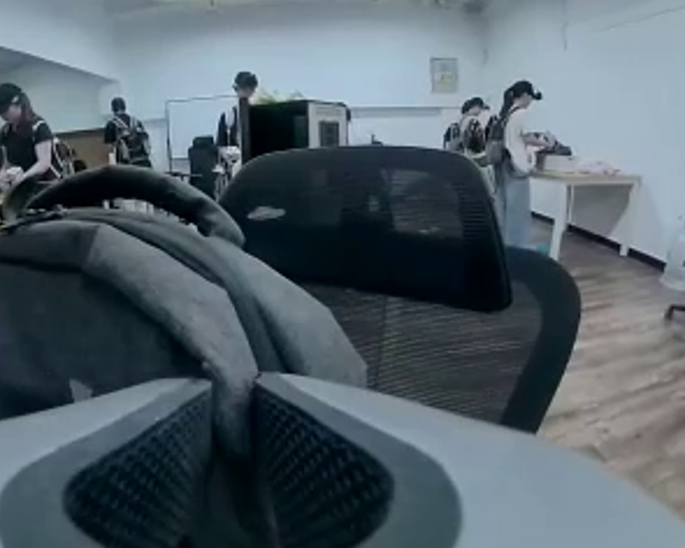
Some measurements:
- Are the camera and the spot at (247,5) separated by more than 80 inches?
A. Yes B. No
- A
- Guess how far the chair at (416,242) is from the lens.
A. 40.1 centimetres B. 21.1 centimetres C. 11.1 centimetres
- A
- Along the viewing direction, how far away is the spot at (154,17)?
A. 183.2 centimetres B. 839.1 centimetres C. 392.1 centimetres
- C
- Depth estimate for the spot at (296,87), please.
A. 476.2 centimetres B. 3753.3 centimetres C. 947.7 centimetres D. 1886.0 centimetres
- A
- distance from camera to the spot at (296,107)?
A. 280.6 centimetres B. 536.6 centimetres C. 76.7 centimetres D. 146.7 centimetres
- D
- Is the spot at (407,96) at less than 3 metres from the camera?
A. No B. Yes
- A
